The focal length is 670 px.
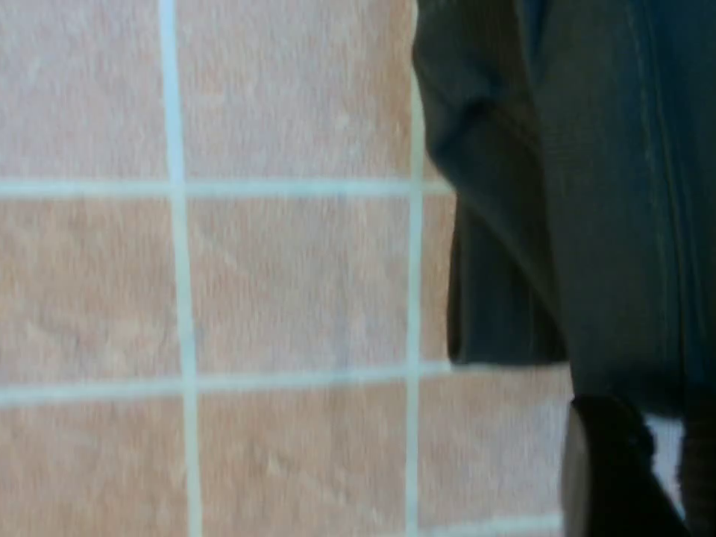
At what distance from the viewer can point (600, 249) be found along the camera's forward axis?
115 mm

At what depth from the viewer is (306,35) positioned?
5.17 inches

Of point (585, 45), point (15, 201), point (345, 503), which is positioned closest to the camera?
point (585, 45)

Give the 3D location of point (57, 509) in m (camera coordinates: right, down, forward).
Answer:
(-0.062, 0.051, 0.146)

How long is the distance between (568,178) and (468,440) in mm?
68

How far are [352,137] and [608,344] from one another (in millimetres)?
64

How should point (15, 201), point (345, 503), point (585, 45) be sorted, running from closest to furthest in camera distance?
point (585, 45)
point (15, 201)
point (345, 503)

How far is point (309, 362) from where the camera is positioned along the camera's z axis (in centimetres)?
14.5

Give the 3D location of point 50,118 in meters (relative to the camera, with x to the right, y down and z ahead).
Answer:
(-0.057, -0.028, 0.130)

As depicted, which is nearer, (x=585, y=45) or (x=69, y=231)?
(x=585, y=45)

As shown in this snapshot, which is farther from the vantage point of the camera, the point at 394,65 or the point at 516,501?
the point at 516,501

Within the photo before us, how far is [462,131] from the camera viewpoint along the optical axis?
0.412 ft

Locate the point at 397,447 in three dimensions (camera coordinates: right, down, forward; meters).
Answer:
(0.009, 0.041, 0.152)

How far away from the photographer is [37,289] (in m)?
0.14

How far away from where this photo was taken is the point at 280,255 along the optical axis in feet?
0.46

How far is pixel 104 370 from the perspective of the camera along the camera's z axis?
14.1cm

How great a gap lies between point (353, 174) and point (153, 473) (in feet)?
0.25

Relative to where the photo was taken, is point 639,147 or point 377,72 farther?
point 377,72

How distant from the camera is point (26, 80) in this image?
0.420ft

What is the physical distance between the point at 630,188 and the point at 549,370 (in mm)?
54

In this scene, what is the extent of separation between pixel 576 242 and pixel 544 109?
0.02 m

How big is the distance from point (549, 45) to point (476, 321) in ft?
0.18

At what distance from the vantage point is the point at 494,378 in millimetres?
151
